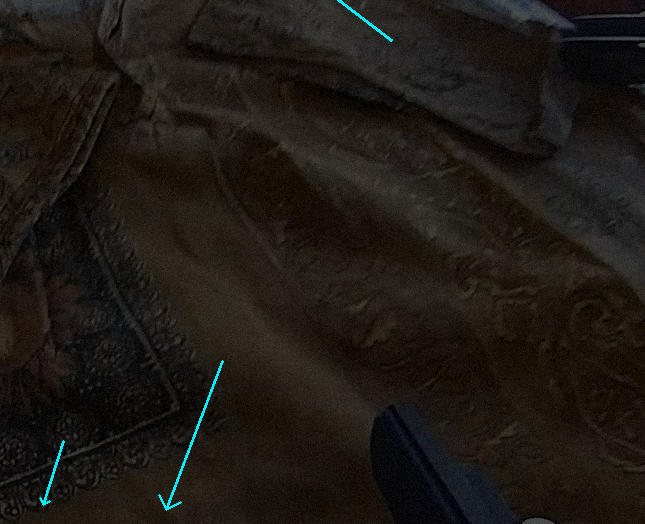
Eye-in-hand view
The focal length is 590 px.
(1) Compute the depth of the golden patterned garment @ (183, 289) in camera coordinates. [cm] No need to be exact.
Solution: 15 cm
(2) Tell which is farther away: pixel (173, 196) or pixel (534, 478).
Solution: pixel (173, 196)
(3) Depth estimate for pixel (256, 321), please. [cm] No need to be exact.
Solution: 15 cm
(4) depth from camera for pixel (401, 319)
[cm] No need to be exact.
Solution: 16 cm
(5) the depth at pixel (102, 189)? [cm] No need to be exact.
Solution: 16 cm
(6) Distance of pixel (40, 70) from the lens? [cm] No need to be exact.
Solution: 18 cm
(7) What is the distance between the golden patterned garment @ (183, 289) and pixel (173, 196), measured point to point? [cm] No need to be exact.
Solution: 3 cm
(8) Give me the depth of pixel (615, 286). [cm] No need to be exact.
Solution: 18 cm
